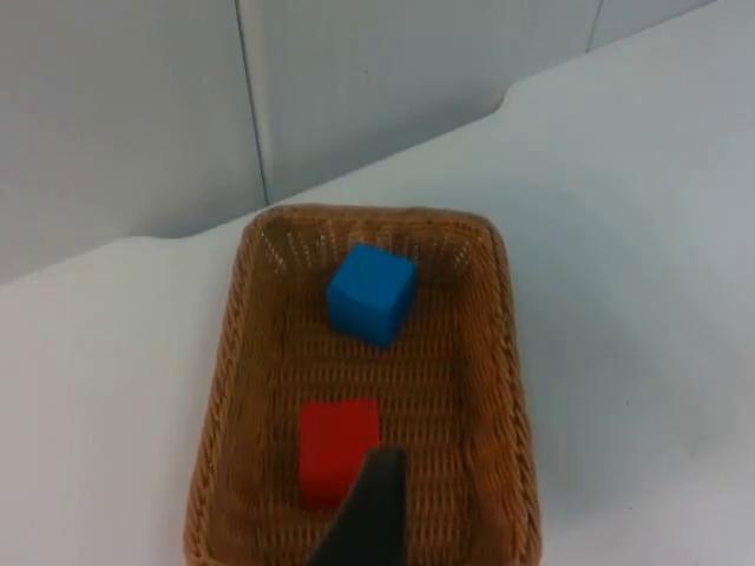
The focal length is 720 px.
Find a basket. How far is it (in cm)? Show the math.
Pixel: (225, 390)
Edges: (212, 385), (520, 385)
Apparent size = 520 - 212 = 308 px
Real size ≈ 19.4 cm
Depth = focal length × real size / apparent size = 720 × 19.4 / 308 = 45.4 cm
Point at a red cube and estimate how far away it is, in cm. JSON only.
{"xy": [339, 448], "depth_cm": 43.0}
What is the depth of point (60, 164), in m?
0.537
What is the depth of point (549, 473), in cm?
49.2
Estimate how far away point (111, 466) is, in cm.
48.8
